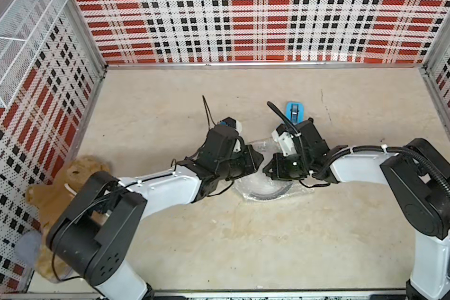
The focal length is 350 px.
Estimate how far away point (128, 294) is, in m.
0.606
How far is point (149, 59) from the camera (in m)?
1.276
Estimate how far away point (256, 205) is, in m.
0.910
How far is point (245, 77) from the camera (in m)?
1.208
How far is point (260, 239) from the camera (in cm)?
85.4
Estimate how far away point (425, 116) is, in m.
1.098
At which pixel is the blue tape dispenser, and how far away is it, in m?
(294, 112), 1.046 m
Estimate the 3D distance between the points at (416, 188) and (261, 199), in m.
0.454
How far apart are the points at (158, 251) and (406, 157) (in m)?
0.613
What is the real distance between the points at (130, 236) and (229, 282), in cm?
41.0
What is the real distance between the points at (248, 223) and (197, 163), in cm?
25.4
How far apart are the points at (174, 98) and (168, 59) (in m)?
0.199
